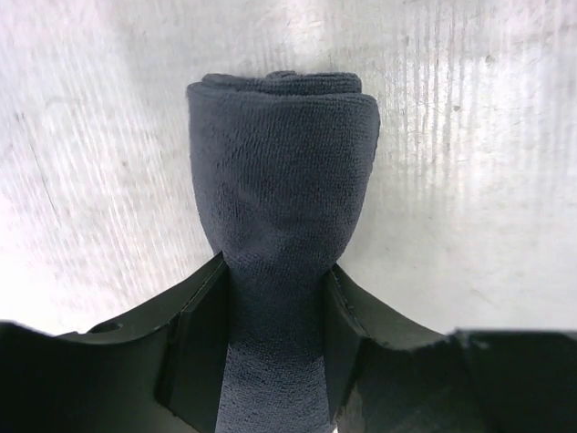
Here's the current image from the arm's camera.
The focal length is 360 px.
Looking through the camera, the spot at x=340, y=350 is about 8 centimeters away.
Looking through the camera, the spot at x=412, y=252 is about 17 centimeters away.
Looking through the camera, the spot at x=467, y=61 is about 14 centimeters away.
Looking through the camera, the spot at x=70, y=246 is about 19 centimeters away.
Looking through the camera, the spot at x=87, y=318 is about 21 centimeters away.
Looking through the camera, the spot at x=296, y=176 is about 11 centimeters away.
